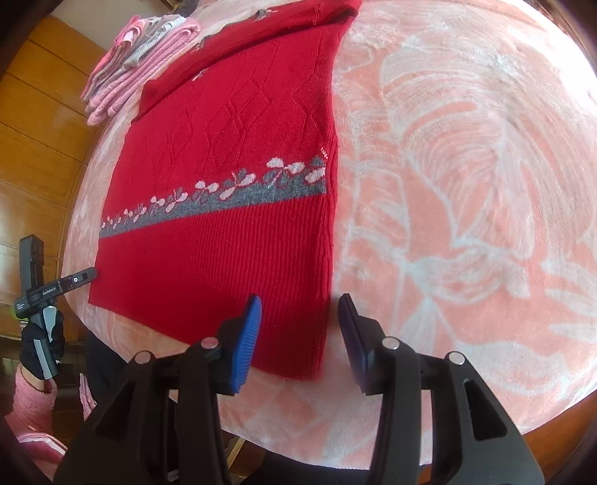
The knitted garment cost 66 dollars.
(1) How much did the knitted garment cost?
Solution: The knitted garment cost 66 dollars.
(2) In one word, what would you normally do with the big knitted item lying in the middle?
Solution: Wear
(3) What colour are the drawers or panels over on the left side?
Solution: They are a warm orange-brown wood colour.
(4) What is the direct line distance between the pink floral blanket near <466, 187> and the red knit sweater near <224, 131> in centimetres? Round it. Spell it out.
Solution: Twenty-one centimetres
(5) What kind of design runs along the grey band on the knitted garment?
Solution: Pale flowers and leaves
